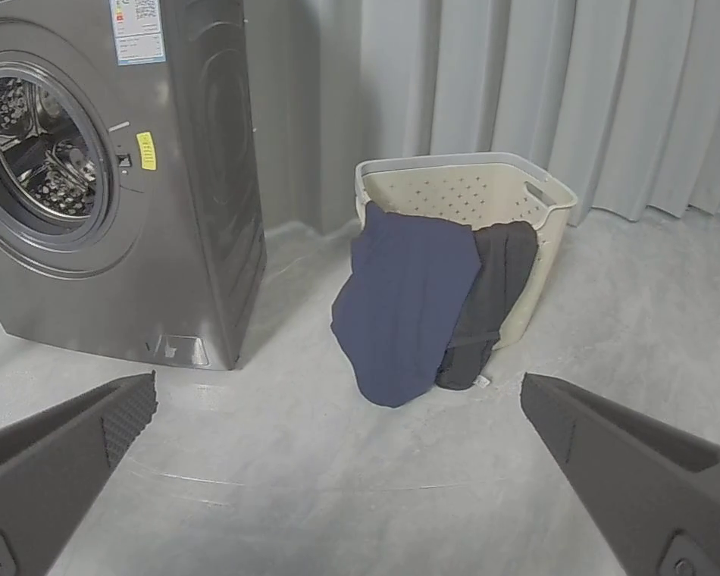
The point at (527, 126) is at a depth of 39 inches.
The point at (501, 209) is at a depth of 34 inches.
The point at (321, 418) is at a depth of 29 inches.
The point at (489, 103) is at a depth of 37 inches.
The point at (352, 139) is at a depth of 41 inches.
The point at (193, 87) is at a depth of 18 inches.
